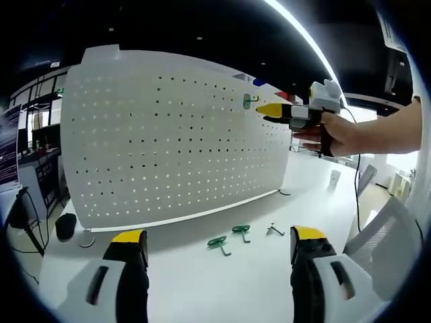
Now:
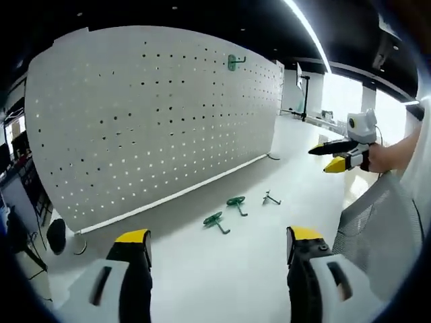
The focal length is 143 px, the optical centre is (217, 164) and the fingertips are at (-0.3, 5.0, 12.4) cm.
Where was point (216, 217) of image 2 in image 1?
[220, 240]
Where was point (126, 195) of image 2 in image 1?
[142, 209]
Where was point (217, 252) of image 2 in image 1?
[216, 270]
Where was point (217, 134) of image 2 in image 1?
[230, 166]
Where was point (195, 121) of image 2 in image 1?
[211, 153]
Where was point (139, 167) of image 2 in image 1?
[157, 187]
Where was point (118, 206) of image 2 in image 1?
[132, 216]
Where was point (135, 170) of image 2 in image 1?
[154, 188]
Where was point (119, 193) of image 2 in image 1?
[135, 205]
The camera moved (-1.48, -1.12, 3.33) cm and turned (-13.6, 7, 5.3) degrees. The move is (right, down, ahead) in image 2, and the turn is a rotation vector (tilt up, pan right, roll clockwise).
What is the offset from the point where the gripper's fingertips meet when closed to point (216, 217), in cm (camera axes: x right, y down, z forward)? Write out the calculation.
Same point in image 1: (220, 240)
Lens distortion: too large to triangulate
Depth by eye ≈ 27.0 cm
Right of the camera ≈ -0.3 cm
Down from the camera ≈ 10.5 cm
From the fingertips = (right, down, depth) - fingertips = (-0.3, 10.5, 27.0) - (-0.3, 5.0, 12.4) = (0.0, 5.5, 14.6) cm
Would closing now pinch that exact spot? no
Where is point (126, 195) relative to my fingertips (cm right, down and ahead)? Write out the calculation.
Same point in image 1: (142, 209)
Lens distortion: too large to triangulate
Depth by eye ≈ 24.3 cm
Right of the camera ≈ -18.5 cm
Down from the camera ≈ 6.3 cm
From the fingertips = (right, down, depth) - fingertips = (-18.5, 6.3, 24.3) - (-0.3, 5.0, 12.4) = (-18.2, 1.3, 11.9) cm
Would closing now pinch that exact spot? no
